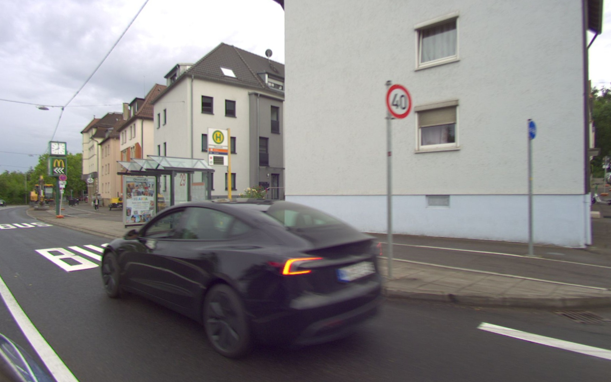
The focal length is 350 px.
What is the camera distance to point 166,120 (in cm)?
2948

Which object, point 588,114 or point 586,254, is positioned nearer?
point 586,254

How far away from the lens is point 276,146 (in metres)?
29.7

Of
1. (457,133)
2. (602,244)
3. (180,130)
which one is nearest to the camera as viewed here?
(602,244)

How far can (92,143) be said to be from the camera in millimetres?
66294

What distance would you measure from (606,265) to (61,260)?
1165cm

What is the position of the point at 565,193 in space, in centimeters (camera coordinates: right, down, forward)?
(657, 7, 890)

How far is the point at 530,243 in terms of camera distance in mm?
9193

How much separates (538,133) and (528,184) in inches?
52.2

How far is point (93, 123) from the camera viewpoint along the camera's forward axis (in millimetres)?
73013

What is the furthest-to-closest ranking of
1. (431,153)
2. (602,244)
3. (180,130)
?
(180,130) → (431,153) → (602,244)

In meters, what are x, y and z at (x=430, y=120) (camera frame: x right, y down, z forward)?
(3.96, -2.17, 11.10)

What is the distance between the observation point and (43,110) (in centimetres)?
1984

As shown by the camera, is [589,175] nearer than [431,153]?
Yes

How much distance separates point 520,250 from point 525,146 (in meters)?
2.74

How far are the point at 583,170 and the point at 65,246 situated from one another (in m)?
14.5

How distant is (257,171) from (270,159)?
1.75m

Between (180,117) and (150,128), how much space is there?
45.4 feet

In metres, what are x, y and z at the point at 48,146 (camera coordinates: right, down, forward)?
(-18.04, -3.06, 24.17)

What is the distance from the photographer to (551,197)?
9.07 m

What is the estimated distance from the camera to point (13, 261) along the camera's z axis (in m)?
8.12

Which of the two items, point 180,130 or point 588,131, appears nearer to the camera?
point 588,131

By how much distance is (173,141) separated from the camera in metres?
27.9
